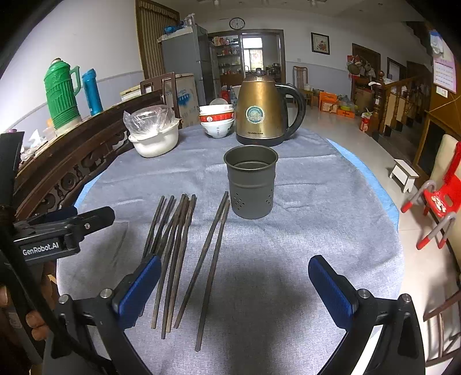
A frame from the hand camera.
width of the dark grey utensil holder in scene (inches): 2.7
the dark grey utensil holder len (inches): 4.9
the white container at [164, 142] vs the dark grey utensil holder nearer: dark grey utensil holder
more distant: the gold kettle or the long thin utensil at [212, 232]: gold kettle
